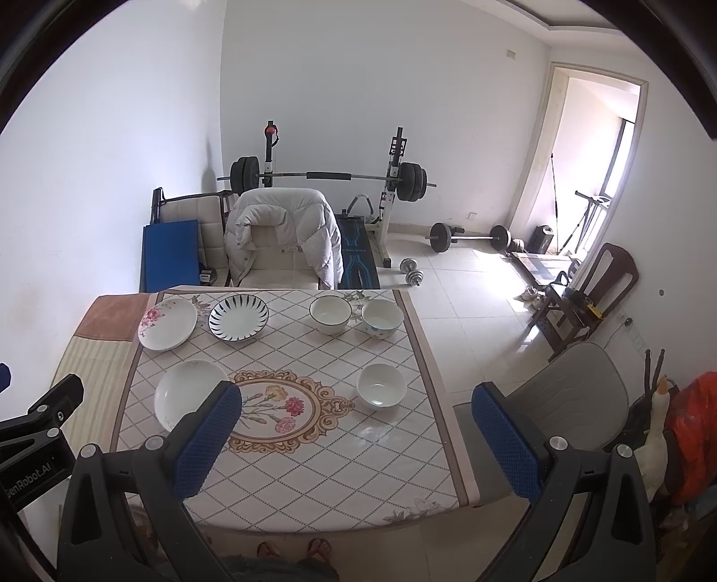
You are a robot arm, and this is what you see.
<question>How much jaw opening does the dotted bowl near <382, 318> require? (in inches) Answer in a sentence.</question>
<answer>Measured across, the dotted bowl near <382, 318> comes to 4.6 in.</answer>
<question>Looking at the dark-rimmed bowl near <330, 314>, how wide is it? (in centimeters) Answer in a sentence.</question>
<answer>The breadth of the dark-rimmed bowl near <330, 314> is about 11.3 cm.</answer>
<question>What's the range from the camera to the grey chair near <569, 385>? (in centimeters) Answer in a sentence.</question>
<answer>The camera is separated from the grey chair near <569, 385> by 71.2 cm.</answer>
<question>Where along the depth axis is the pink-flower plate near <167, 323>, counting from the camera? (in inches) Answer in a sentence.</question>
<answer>The estimated depth of the pink-flower plate near <167, 323> from the camera is 27.8 in.</answer>
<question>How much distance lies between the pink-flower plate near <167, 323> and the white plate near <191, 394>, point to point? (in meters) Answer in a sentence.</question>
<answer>Measured in 3D, the distance from the pink-flower plate near <167, 323> to the white plate near <191, 394> is 0.288 m.</answer>
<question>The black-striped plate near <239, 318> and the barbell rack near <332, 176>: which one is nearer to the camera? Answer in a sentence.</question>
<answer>Depth-wise, of the black-striped plate near <239, 318> and the barbell rack near <332, 176>, the nearer is the black-striped plate.</answer>
